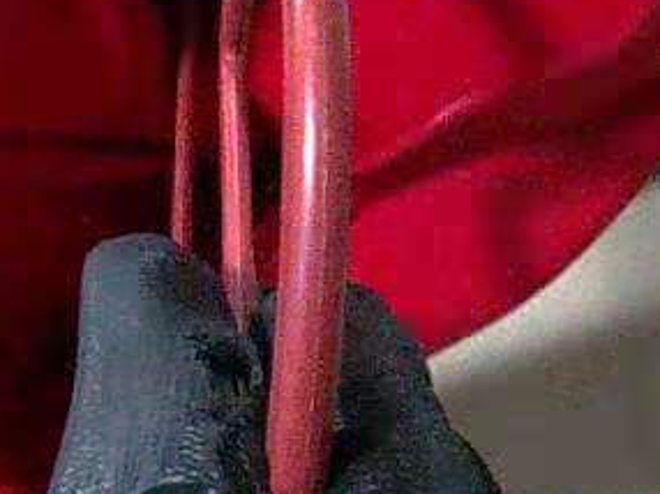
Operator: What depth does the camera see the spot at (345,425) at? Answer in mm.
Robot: The camera is 66 mm from the spot at (345,425).
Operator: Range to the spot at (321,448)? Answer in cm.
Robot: 6.1 cm or so.
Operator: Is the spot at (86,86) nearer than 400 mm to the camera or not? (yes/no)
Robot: yes
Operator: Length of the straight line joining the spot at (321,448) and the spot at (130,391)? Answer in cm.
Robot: approx 1.4 cm
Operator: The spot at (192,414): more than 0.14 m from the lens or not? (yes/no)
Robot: no
